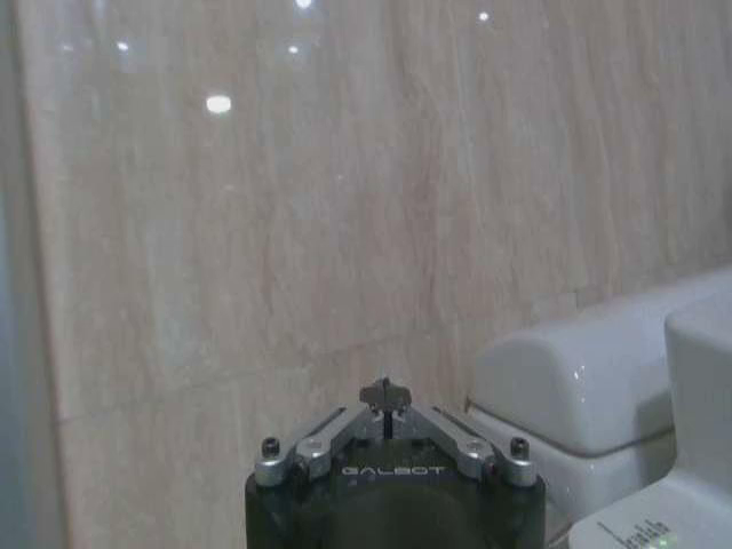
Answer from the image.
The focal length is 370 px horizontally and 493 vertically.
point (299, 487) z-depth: 4 inches
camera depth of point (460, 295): 15 inches
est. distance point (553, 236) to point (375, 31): 11 inches
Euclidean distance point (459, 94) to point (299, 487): 15 inches
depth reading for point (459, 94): 17 inches
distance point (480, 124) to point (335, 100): 7 inches
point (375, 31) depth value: 15 inches
